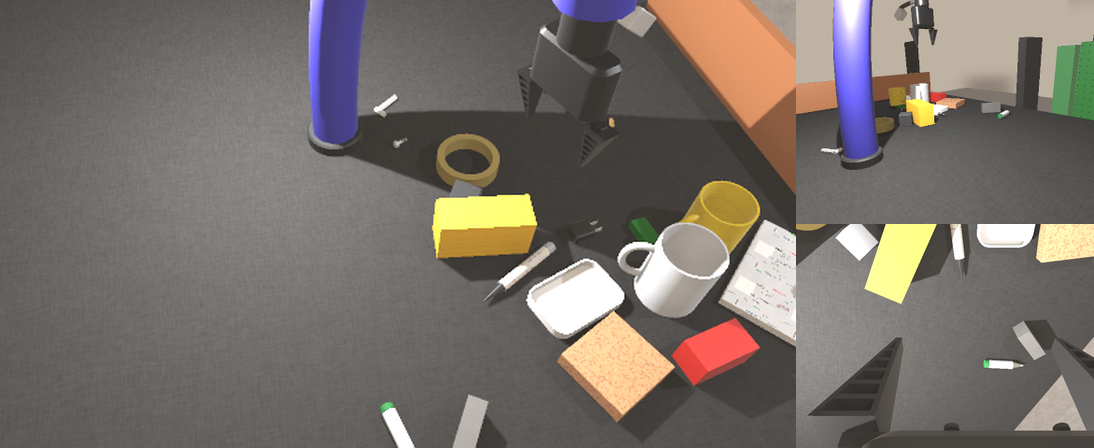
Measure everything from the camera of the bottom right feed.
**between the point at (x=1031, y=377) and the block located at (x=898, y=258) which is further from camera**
point at (x=1031, y=377)

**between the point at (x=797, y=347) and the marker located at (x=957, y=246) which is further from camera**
point at (x=797, y=347)

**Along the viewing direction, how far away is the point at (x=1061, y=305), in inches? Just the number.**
16.6

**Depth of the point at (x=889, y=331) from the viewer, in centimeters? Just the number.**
44.1

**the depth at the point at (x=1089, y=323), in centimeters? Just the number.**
44.6

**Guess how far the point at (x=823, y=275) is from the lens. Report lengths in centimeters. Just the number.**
37.2

